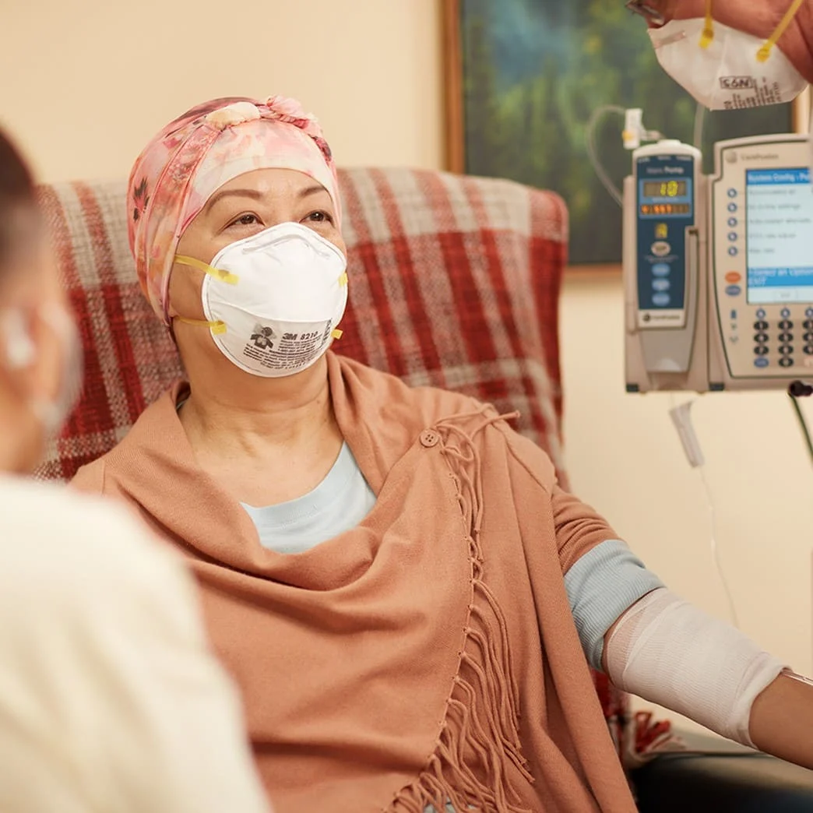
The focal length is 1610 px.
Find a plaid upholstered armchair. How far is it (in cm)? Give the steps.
Pixel: (398, 319)
Edge pixels: (76, 307), (556, 303)
Apparent size = √((556 - 76)² + (307 - 303)²) = 480 px
Physical size ≈ 50.0 cm
Distance from the camera = focal length · physical size / apparent size = 1610 · 50.0 / 480 = 167.7 cm
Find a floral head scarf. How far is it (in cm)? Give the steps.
Pixel: (211, 167)
Edge pixels: (128, 236), (300, 107)
Apparent size = √((300 - 128)² + (236 - 107)²) = 215 px
Physical size ≈ 19.1 cm
Distance from the camera = focal length · physical size / apparent size = 1610 · 19.1 / 215 = 143.0 cm
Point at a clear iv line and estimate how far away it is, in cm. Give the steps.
Pixel: (709, 505)
Edge pixels: (672, 392), (737, 628)
Apparent size = √((737 - 672)² + (628 - 392)²) = 245 px
Physical size ≈ 31.0 cm
Distance from the camera = focal length · physical size / apparent size = 1610 · 31.0 / 245 = 203.7 cm
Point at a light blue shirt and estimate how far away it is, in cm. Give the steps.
Pixel: (357, 498)
Edge pixels: (243, 505), (643, 596)
Apparent size = √((643 - 243)² + (596 - 505)²) = 410 px
Physical size ≈ 35.7 cm
Distance from the camera = focal length · physical size / apparent size = 1610 · 35.7 / 410 = 140.2 cm
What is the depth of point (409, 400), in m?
1.50
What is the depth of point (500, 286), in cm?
170.0
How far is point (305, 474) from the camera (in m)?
1.44
